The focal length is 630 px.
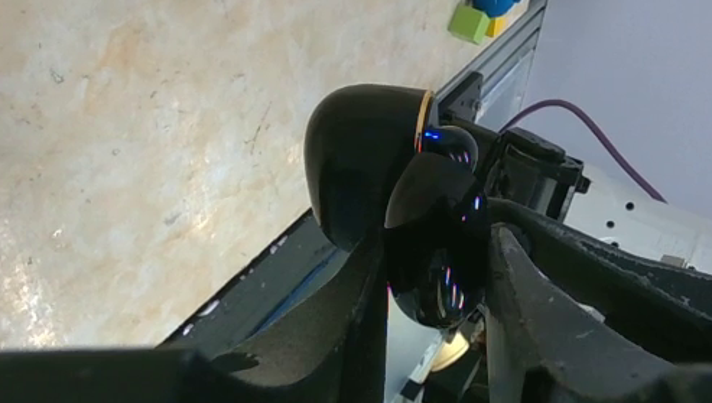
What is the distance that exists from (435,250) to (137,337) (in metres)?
0.257

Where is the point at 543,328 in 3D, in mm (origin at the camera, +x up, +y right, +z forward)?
(-18, 27, 87)

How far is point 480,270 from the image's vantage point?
138 mm

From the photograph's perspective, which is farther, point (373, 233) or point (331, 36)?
point (331, 36)

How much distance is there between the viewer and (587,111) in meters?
0.823

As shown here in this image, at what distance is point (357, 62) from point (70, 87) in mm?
215

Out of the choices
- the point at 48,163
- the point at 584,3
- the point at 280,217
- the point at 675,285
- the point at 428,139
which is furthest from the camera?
the point at 584,3

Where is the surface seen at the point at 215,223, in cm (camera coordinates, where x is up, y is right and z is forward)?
(-1.1, -7.6, 36.0)

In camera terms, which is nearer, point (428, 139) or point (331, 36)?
point (428, 139)

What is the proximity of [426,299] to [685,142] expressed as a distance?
76.1 cm

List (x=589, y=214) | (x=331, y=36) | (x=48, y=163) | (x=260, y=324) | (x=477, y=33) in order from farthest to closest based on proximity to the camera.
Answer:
(x=477, y=33)
(x=589, y=214)
(x=260, y=324)
(x=331, y=36)
(x=48, y=163)

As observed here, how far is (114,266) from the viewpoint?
307 mm

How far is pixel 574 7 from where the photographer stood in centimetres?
75.3

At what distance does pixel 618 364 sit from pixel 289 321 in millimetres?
46

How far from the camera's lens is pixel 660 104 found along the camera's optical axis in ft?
2.478

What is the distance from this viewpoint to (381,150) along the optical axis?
0.141 m

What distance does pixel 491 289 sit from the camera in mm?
126

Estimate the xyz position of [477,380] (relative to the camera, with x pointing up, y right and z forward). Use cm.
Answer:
(-120.6, 82.7, 421.6)

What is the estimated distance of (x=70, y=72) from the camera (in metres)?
0.239

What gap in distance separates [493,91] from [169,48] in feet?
1.703

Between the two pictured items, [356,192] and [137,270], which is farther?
[137,270]

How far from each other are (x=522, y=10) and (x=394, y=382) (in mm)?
516

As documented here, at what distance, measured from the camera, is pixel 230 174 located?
0.353 meters
